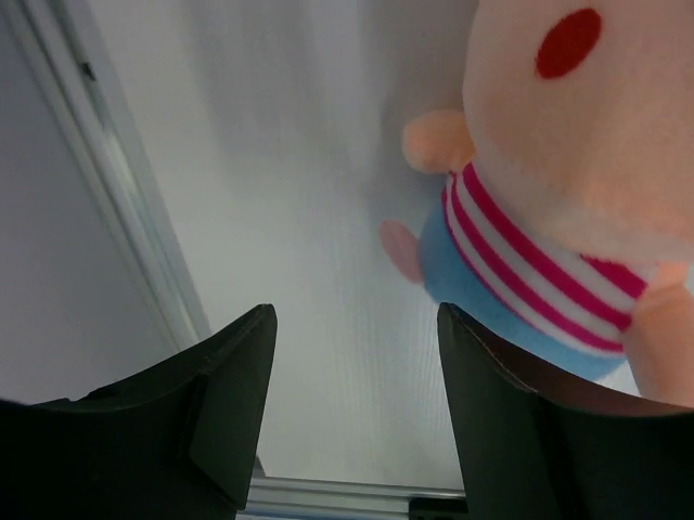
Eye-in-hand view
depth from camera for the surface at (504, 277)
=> 14 centimetres.
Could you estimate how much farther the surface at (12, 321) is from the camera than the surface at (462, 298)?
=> 7 centimetres.
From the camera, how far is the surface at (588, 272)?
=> 12 centimetres.
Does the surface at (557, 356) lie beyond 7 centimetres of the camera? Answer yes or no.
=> Yes.
